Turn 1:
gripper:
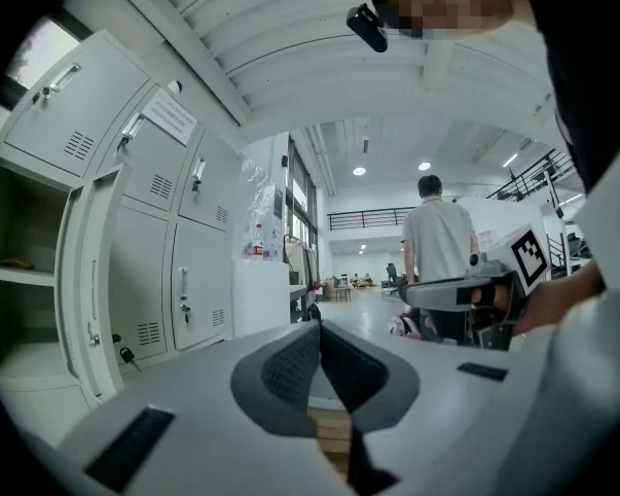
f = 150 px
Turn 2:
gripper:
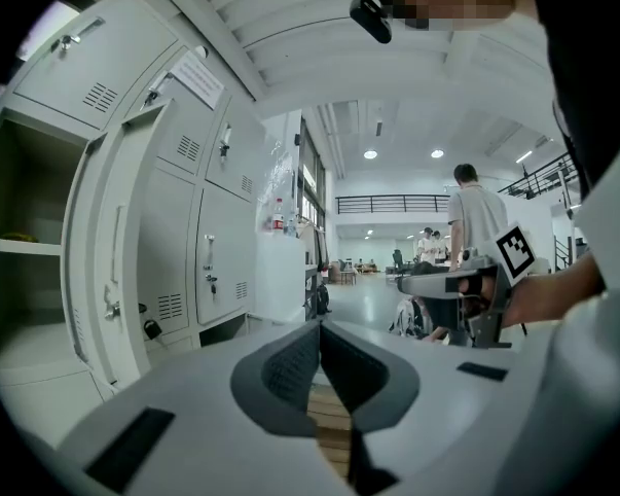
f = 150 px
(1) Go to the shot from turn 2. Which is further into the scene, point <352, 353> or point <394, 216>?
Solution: Point <394, 216>
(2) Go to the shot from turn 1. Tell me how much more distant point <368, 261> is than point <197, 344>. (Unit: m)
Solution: Approximately 5.20 m
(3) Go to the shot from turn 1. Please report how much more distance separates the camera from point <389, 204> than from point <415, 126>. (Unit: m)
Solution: Approximately 2.48 m
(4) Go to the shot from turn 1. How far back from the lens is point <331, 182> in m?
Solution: Approximately 5.83 m
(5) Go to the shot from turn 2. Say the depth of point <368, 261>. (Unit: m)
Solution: Approximately 5.48 m
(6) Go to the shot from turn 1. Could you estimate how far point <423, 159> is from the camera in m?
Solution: Approximately 4.30 m
